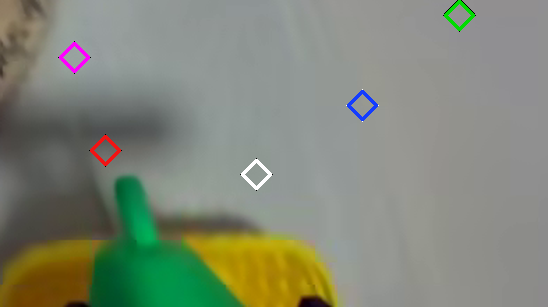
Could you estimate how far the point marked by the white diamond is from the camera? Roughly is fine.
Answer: 0.41 m.
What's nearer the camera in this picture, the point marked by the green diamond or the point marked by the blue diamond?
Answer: The point marked by the green diamond.
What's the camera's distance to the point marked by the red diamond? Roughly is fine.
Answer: 0.35 m.
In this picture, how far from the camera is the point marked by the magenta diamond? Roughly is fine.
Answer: 0.34 m.
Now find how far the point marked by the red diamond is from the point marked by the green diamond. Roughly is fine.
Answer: 0.27 m.
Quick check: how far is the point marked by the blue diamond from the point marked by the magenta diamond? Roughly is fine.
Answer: 0.24 m.
